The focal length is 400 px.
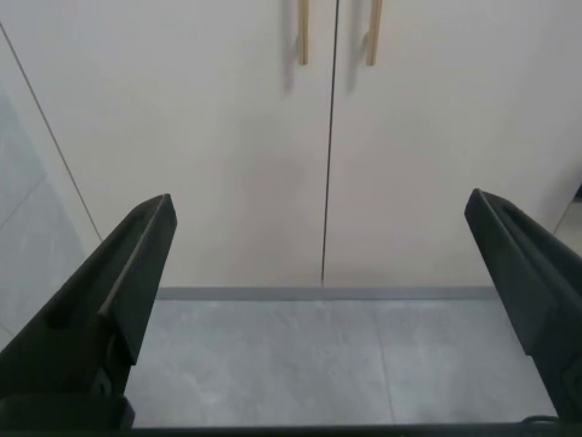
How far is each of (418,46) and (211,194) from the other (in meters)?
0.364

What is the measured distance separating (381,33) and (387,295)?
0.591 metres

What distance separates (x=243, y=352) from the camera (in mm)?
830

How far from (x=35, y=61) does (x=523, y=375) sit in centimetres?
97.9

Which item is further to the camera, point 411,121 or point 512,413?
point 512,413

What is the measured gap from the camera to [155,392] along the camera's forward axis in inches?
30.35

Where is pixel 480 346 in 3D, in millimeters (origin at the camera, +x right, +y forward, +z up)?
(401, 824, -270)

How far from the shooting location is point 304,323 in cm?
87.5

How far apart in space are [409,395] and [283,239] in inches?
15.64

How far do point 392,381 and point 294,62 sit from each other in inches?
24.70

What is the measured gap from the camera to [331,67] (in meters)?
0.498

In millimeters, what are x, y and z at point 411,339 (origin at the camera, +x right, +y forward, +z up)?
(259, 842, -259)

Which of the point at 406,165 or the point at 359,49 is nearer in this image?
the point at 359,49

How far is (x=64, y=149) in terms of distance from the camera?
1.875 ft

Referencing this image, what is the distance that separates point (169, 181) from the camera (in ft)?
2.013

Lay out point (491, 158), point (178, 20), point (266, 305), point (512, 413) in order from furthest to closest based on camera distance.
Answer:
point (266, 305)
point (512, 413)
point (491, 158)
point (178, 20)

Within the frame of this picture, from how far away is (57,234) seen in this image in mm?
629

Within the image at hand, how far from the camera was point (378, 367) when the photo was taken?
80.4 cm

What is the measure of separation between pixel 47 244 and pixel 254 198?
322 millimetres

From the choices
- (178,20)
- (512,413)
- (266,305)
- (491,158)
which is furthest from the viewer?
(266,305)

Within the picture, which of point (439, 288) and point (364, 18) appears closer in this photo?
point (364, 18)

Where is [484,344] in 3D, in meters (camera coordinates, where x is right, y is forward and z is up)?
(0.410, 0.827, -0.266)

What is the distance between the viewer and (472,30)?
466mm
